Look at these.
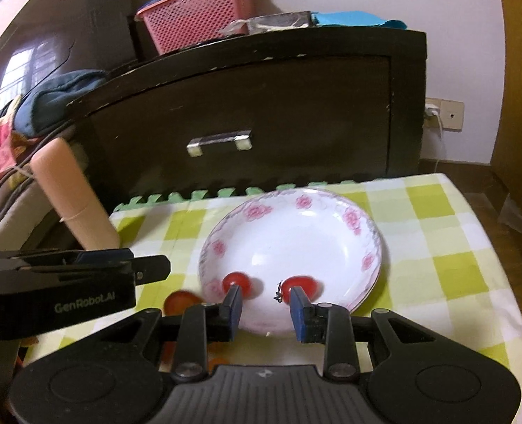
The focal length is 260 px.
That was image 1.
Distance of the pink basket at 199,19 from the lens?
43.0 centimetres
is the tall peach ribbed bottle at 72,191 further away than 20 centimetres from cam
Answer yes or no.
Yes
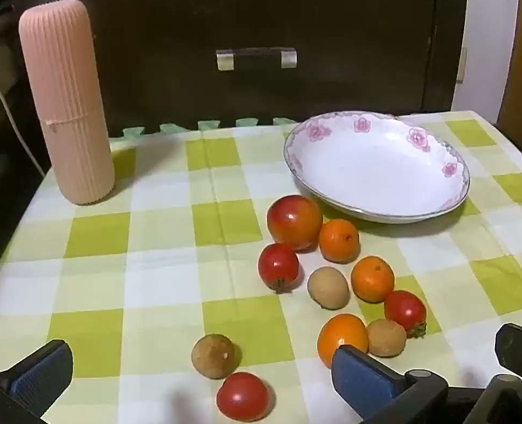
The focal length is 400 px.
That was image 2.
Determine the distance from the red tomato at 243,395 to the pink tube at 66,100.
25.9 centimetres
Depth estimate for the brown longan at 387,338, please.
23.9 centimetres
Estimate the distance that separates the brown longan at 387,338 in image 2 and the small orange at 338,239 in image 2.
8.9 centimetres
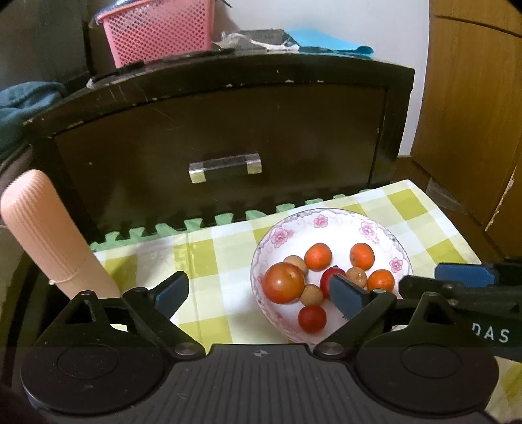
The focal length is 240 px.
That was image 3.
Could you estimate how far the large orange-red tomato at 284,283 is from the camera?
22.5 centimetres
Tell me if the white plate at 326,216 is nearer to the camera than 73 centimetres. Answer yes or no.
Yes
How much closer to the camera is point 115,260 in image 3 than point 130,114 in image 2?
16.6 centimetres
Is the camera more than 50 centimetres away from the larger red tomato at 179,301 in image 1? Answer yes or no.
No
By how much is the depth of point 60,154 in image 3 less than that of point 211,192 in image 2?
14.3 centimetres
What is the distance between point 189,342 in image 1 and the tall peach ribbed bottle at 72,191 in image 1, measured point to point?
30.1 centimetres
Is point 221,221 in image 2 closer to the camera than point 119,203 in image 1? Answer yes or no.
Yes
